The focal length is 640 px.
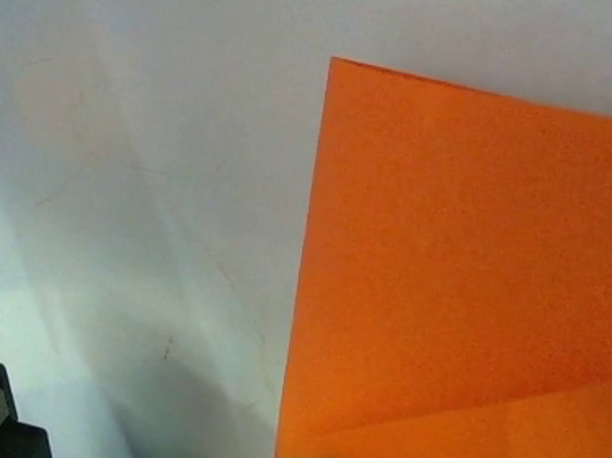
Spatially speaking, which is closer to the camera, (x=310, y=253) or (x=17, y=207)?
(x=310, y=253)

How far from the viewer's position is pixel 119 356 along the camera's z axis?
0.587 feet

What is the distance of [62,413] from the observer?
0.708 feet

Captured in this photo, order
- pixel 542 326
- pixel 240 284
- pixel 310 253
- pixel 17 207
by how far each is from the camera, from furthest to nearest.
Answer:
pixel 17 207, pixel 240 284, pixel 310 253, pixel 542 326

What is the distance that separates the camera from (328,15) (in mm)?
111

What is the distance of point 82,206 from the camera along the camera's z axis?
0.630 ft

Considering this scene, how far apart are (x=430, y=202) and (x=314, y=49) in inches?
1.58

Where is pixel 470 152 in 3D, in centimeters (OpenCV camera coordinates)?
(2.2, -1.0, 8.6)

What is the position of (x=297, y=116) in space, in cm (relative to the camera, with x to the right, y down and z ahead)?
(-0.2, -2.0, 11.8)

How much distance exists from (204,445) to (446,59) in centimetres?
10.3

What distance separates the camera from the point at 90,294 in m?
0.192

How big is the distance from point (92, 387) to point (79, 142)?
75 mm

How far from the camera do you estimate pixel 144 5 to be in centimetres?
15.8

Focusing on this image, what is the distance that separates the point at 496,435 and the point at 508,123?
0.129 feet

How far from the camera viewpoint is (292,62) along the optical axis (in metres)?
0.119

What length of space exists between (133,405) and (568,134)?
14.0cm

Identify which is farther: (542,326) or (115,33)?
(115,33)

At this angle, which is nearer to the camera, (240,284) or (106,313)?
(240,284)

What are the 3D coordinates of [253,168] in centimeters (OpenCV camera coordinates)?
(-1.0, -1.2, 12.9)

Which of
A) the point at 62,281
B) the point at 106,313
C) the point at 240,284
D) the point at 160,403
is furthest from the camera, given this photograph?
the point at 62,281

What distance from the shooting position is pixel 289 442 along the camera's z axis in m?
0.113

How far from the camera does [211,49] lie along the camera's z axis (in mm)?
138

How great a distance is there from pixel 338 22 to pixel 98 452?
152 mm
